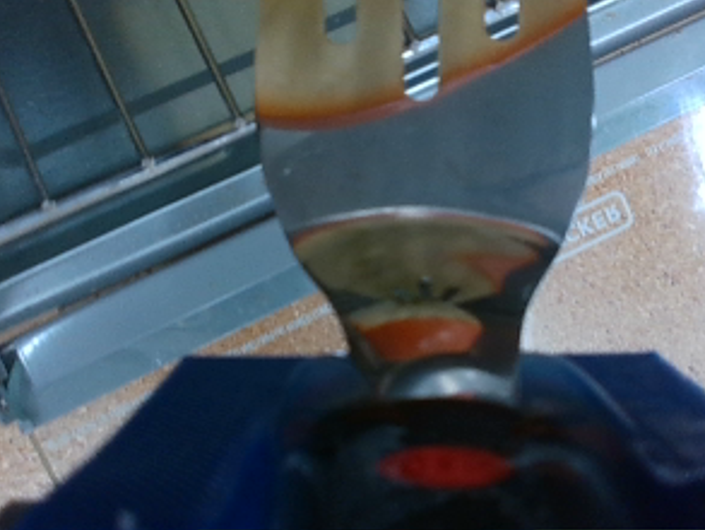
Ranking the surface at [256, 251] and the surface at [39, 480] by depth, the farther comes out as the surface at [39, 480].
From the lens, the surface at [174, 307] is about 19.0 cm away.
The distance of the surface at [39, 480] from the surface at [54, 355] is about 8.5 cm.
